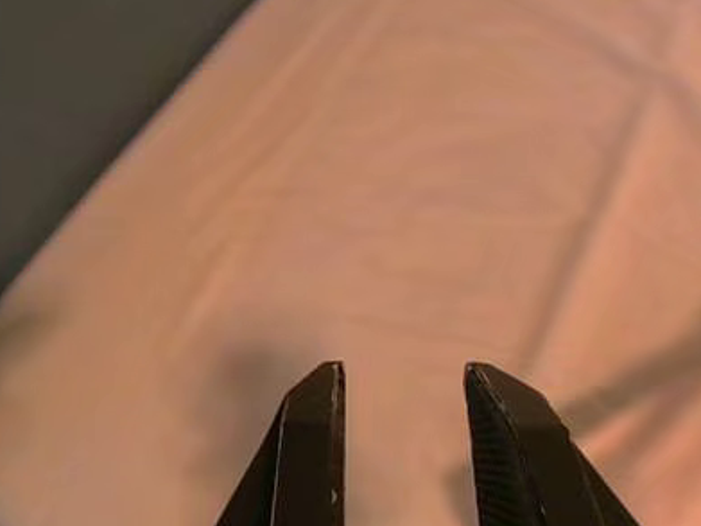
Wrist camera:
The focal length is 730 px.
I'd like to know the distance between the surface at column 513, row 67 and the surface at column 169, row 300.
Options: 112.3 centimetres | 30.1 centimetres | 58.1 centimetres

30.1 centimetres

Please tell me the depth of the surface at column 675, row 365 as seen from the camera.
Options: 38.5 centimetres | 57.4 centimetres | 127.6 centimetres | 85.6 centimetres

38.5 centimetres

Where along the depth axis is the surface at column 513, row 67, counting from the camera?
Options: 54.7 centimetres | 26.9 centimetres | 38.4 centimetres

54.7 centimetres

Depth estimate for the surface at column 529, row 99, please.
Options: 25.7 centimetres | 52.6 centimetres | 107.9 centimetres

52.6 centimetres

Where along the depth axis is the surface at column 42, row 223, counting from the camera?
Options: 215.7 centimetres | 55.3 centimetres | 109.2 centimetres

55.3 centimetres

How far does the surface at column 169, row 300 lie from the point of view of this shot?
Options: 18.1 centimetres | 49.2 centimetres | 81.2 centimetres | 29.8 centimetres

49.2 centimetres

